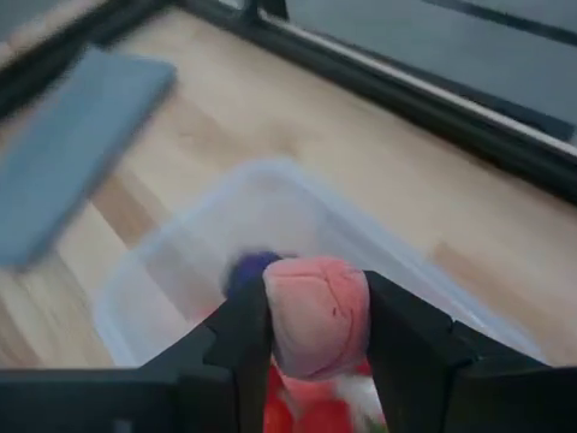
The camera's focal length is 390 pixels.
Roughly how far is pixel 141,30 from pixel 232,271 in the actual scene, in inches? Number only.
15.0

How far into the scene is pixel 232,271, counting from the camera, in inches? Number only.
8.8

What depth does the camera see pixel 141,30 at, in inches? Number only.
18.3

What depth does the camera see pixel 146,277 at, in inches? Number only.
7.9

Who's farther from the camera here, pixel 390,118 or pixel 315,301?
pixel 390,118

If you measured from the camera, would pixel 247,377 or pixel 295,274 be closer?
pixel 247,377

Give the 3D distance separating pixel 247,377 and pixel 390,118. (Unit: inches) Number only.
11.4

